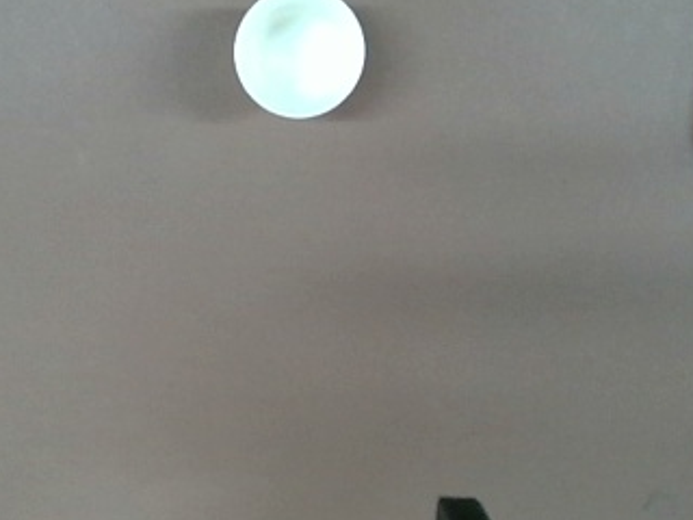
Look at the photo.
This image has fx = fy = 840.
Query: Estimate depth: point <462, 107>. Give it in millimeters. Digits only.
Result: 594
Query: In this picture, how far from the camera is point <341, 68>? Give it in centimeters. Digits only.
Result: 50.1
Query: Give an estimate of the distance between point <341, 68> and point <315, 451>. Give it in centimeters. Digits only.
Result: 29.3
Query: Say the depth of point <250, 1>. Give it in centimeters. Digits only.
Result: 56.1
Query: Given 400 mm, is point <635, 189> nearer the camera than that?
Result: no
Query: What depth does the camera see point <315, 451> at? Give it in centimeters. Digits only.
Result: 63.9
